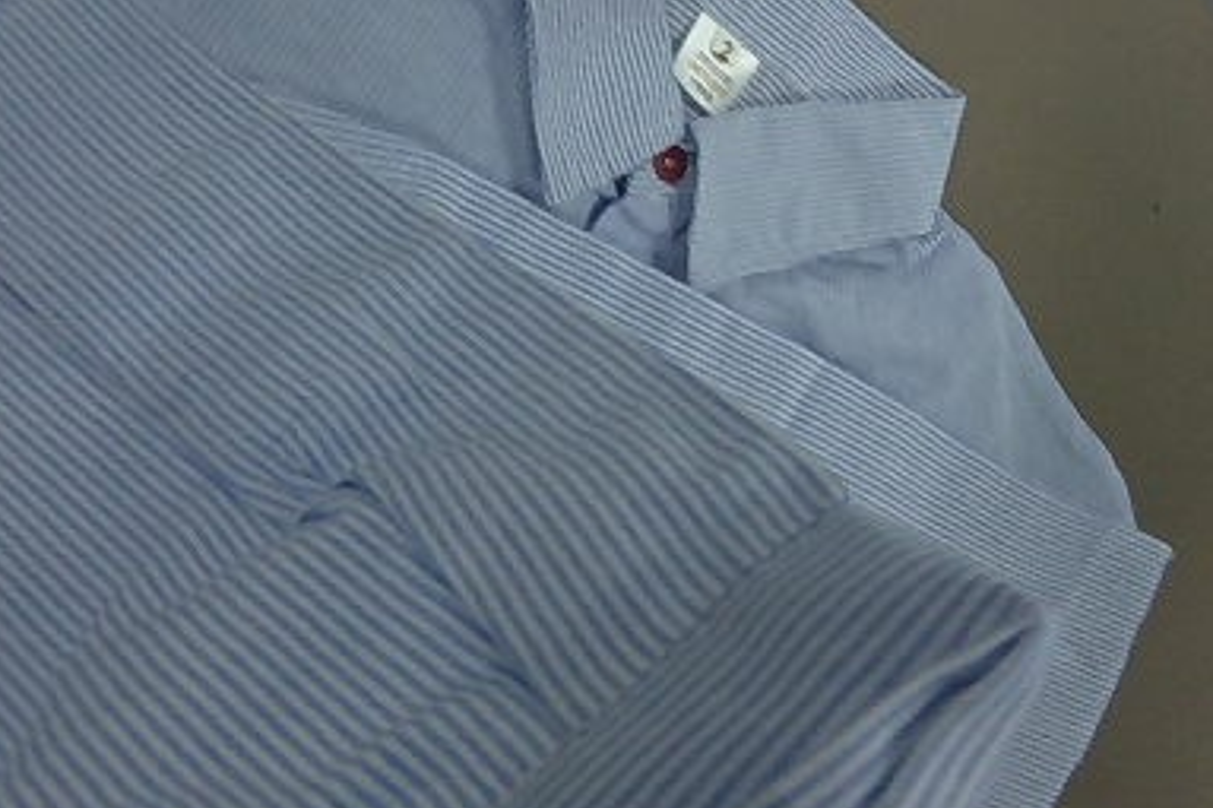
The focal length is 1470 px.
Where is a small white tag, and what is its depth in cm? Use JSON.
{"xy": [711, 64], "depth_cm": 44.9}
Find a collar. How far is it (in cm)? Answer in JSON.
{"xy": [831, 160], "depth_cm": 46.9}
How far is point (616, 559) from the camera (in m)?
0.221
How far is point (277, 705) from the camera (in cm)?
23.8
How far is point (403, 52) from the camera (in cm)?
40.0
